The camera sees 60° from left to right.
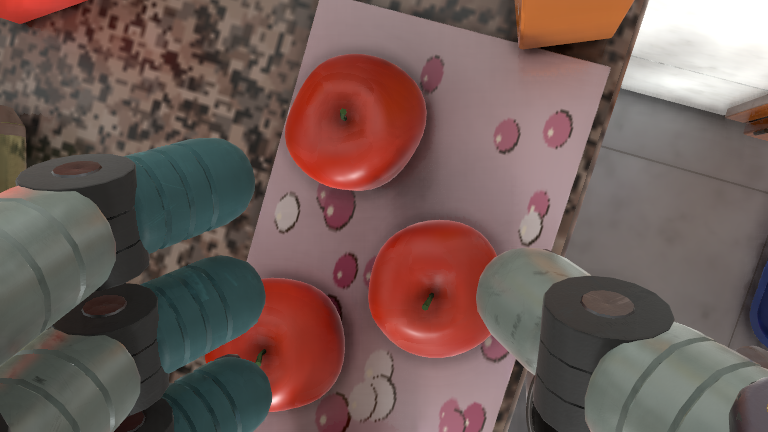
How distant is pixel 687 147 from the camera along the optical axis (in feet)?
3.909

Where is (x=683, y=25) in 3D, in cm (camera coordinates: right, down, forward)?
(33.7, -21.4, 74.2)

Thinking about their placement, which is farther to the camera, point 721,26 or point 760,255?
point 760,255

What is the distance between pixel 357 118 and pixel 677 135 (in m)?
1.024

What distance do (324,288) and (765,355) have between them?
1.879 feet

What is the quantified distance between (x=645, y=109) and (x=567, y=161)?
3.064ft

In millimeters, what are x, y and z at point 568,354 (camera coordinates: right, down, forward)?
(44, 33, 158)

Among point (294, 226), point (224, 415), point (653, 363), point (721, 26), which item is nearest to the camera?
point (653, 363)

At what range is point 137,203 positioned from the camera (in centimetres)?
15.6

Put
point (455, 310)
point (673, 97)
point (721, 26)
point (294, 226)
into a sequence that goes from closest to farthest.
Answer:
1. point (455, 310)
2. point (294, 226)
3. point (721, 26)
4. point (673, 97)

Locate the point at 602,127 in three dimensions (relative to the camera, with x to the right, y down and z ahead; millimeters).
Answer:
(122, -49, 368)

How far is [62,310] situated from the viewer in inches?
5.31

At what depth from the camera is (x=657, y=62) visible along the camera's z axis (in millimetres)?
943

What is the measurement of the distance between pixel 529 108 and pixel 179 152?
0.791 feet

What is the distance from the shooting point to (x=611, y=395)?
0.481ft

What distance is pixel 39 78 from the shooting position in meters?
0.427

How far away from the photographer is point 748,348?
762 mm

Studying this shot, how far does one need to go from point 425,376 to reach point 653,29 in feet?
1.956

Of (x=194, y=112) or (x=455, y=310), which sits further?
(x=194, y=112)

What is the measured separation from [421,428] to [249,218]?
16.2 centimetres

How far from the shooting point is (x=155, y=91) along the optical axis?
41.2 cm

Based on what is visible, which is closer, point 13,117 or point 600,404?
point 600,404

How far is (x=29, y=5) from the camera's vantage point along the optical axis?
0.404 m
